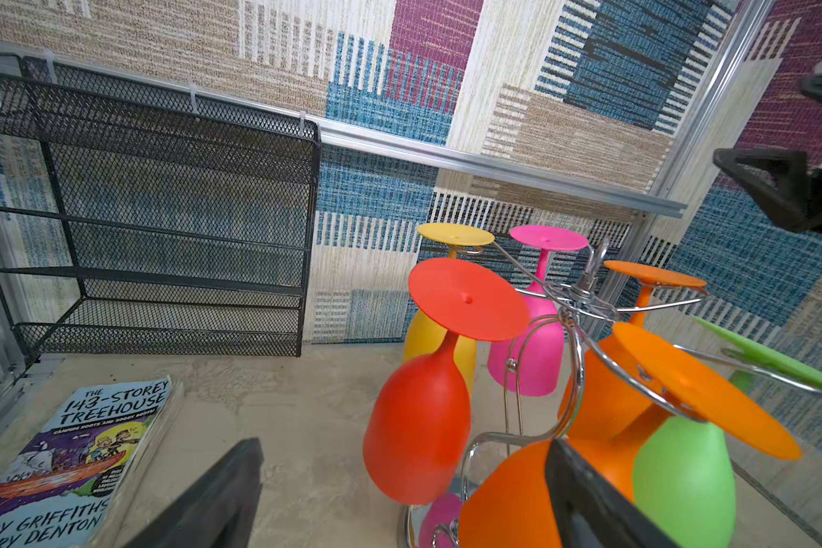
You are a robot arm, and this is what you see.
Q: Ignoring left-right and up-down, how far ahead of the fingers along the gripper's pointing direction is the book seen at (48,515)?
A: 106 millimetres
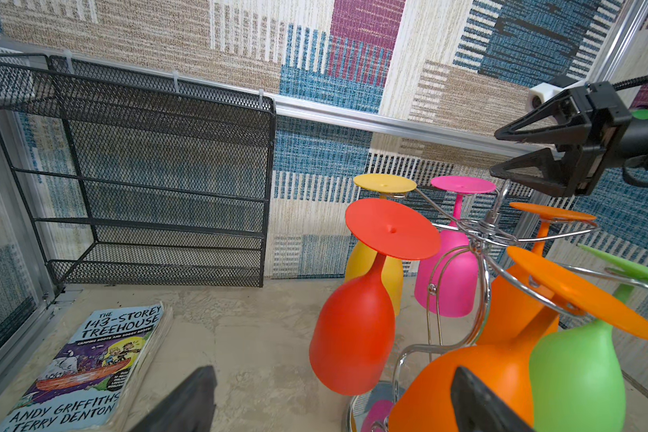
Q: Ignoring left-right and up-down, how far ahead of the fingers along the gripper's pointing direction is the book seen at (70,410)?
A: 129 millimetres
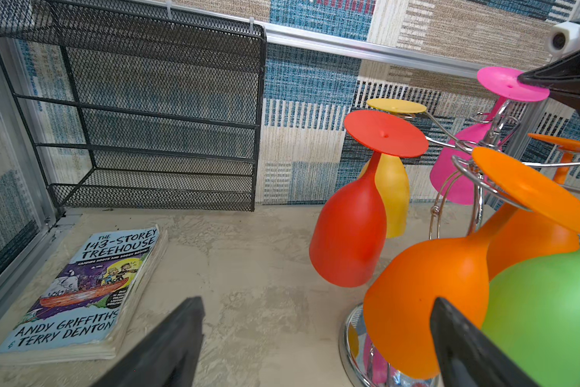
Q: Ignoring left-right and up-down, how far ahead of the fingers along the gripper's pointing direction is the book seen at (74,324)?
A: 143 millimetres
